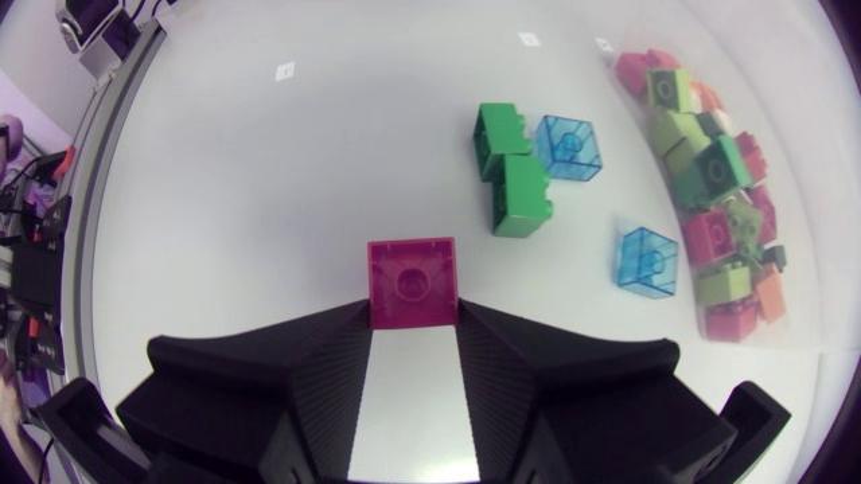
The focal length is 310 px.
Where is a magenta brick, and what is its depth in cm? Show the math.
Pixel: (413, 284)
Edges: (410, 240), (414, 327)
Size in pixels = sqrt((414 - 410)**2 + (327 - 240)**2) = 87 px
True size ~ 3.1 cm
Depth = focal length * true size / size in pixels = 310 * 3.1 / 87 = 11.0 cm
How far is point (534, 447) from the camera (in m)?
0.04
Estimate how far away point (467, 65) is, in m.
0.20
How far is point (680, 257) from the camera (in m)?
0.15
